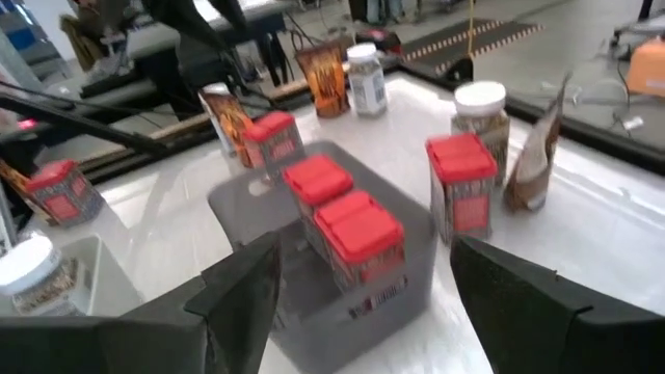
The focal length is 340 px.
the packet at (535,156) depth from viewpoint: 12 in
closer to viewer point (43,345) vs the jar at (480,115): point (43,345)
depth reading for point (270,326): 4 in
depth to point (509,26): 144 in
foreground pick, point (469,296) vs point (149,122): point (469,296)
